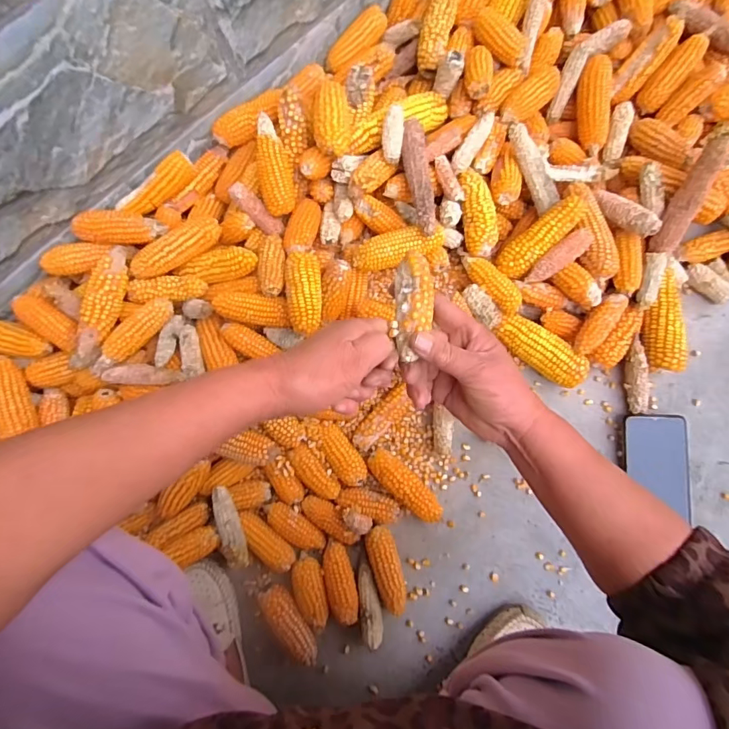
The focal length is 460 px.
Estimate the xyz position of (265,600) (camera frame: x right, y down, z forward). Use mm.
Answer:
(-124, 294, 569)

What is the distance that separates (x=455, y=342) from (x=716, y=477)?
45.2 cm

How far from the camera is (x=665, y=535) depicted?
0.327m

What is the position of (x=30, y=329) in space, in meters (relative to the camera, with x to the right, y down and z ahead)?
(-0.410, -0.043, 0.560)

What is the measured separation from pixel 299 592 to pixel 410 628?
5.95 inches

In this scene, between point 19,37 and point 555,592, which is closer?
point 19,37

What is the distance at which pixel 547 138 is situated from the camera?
0.649 m

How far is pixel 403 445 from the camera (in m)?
0.619

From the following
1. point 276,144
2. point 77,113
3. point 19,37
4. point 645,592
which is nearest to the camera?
point 645,592

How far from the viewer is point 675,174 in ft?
1.913

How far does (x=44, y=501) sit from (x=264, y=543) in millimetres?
391

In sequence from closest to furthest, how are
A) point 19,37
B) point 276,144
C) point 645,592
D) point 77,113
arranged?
point 645,592, point 19,37, point 77,113, point 276,144

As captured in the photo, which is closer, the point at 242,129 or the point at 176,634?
the point at 176,634

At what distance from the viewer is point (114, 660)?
0.290m

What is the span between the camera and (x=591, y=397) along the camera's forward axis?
24.37 inches

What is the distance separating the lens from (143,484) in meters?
0.261

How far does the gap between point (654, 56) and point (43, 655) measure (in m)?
0.881

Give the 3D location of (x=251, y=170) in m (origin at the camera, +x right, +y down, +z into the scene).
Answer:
(-0.148, -0.254, 0.598)

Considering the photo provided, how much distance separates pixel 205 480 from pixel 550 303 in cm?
50.0

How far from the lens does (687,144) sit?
23.65 inches

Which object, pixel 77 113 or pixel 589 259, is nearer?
pixel 77 113

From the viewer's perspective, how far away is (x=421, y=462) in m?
0.615

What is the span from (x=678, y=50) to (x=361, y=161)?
0.446 m
